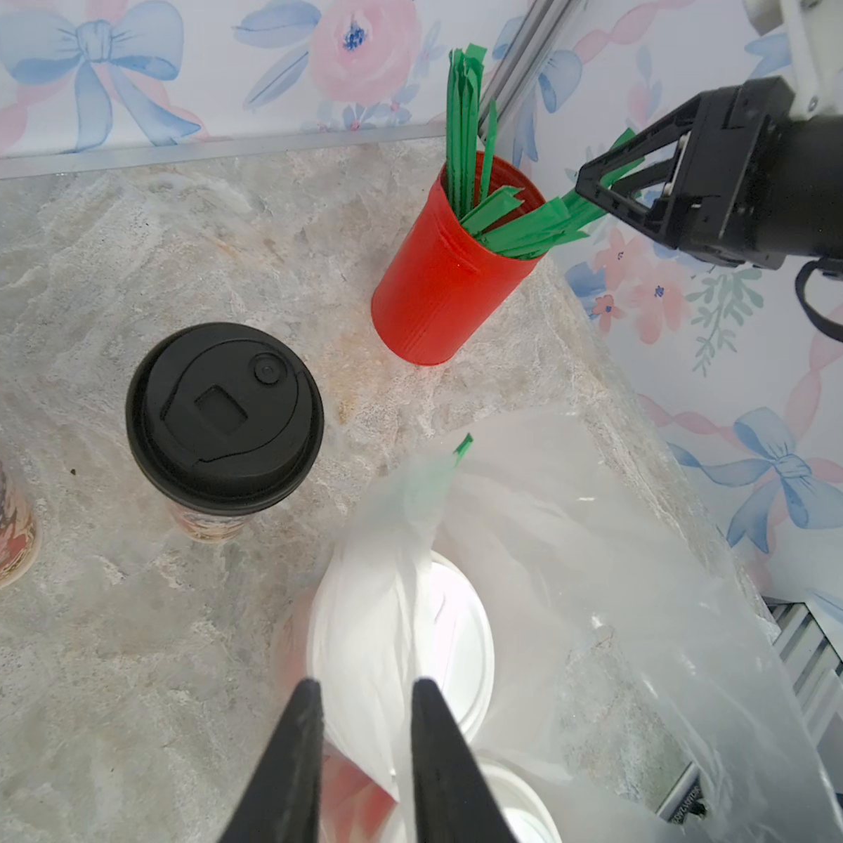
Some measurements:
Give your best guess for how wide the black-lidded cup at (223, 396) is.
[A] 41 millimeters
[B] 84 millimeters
[B]
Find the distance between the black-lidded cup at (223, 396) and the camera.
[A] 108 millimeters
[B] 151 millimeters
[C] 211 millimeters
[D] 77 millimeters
[C]
